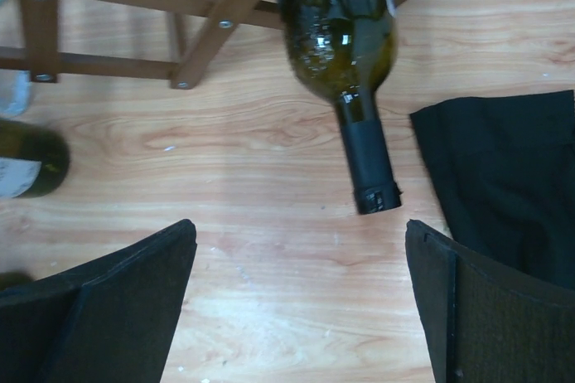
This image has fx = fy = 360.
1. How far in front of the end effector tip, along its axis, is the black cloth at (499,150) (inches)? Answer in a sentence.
The approach depth from the fingertips to the black cloth at (499,150) is about 4.5 inches.
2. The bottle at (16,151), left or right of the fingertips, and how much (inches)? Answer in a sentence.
To line the gripper up with the bottle at (16,151), it needs to move 9.8 inches to the left.
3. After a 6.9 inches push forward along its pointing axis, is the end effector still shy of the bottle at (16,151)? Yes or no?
no
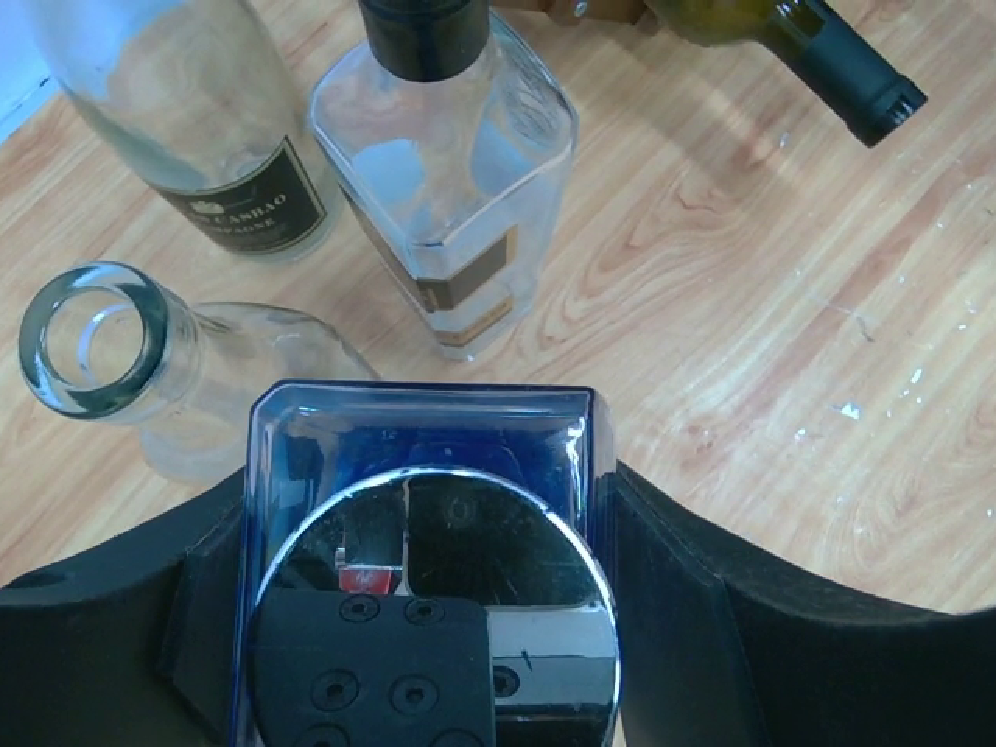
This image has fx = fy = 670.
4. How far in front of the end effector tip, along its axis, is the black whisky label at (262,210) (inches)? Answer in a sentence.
The approach depth from the fingertips to the black whisky label at (262,210) is about 7.1 inches.
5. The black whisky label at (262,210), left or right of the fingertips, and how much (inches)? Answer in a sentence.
To line the gripper up with the black whisky label at (262,210), it needs to move 3.7 inches to the left.
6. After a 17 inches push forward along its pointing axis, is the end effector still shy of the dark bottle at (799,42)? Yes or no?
no
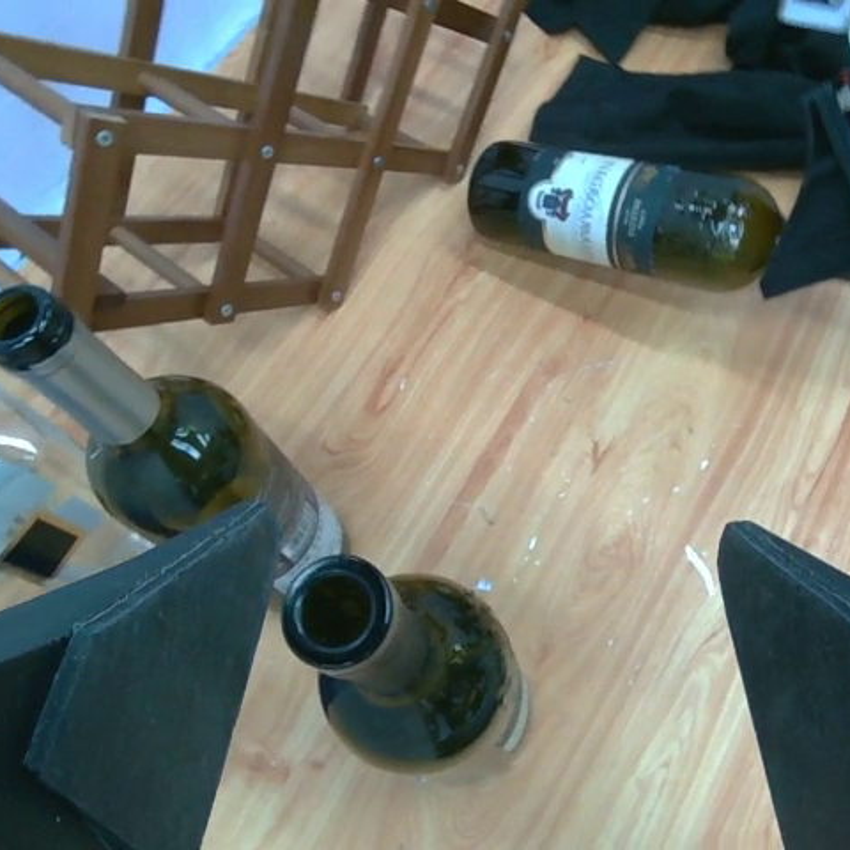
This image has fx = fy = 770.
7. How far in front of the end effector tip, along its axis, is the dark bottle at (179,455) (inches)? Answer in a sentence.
The approach depth from the fingertips to the dark bottle at (179,455) is about 4.5 inches.
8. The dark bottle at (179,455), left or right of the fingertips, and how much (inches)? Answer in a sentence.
To line the gripper up with the dark bottle at (179,455), it needs to move 5.3 inches to the left.
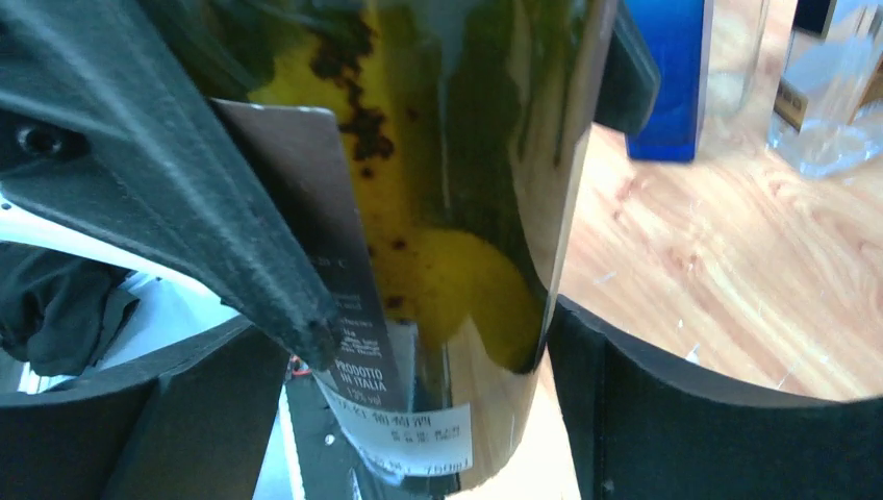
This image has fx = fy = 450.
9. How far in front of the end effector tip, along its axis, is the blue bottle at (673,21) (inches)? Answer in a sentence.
The approach depth from the fingertips to the blue bottle at (673,21) is about 9.3 inches.
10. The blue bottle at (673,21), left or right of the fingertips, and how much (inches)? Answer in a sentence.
To line the gripper up with the blue bottle at (673,21), it needs to move 6.6 inches to the right.
